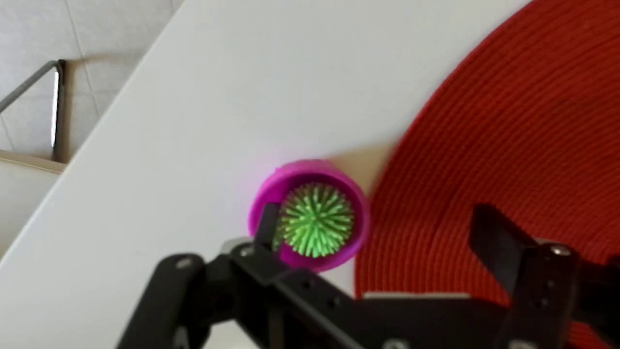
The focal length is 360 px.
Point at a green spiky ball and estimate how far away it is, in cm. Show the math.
Location: (315, 223)
Edge pixels: (308, 256), (324, 184)
Size in the image = sqrt((324 - 308)^2 + (256 - 184)^2) = 74 px
Real size: about 3.7 cm
Depth = focal length * real size / size in the image = 360 * 3.7 / 74 = 18.0 cm
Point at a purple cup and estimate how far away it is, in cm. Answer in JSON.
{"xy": [300, 172], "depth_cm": 17.3}
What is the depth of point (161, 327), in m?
0.083
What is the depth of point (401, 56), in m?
0.180
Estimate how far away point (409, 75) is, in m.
0.184
